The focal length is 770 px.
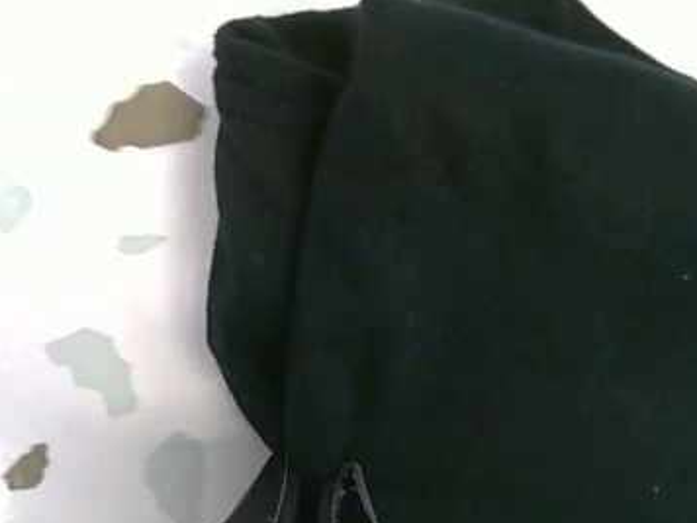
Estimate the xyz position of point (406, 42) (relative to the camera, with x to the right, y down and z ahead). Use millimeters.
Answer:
(10, -38, 139)

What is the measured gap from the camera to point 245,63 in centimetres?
13.7

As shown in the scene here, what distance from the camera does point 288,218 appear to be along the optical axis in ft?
0.458

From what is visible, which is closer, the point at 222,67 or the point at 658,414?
the point at 222,67

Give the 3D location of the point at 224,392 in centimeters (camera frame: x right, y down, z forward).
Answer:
(-2.4, 2.5, 14.4)

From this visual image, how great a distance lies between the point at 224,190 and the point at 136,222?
0.017m

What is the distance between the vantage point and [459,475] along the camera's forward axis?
5.94 inches

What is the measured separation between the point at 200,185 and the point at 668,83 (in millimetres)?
91

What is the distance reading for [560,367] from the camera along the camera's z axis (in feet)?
0.507

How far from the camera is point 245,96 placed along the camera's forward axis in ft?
0.454

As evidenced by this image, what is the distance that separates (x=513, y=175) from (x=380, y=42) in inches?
1.37

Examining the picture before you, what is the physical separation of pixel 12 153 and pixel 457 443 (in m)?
0.097

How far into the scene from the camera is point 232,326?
0.139 m

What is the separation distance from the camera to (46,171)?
133 millimetres

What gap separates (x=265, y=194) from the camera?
13.9 cm

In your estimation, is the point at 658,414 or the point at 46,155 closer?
the point at 46,155

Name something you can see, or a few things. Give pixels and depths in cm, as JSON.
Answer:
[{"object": "black t-shirt", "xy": [598, 304], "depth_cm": 15.5}]
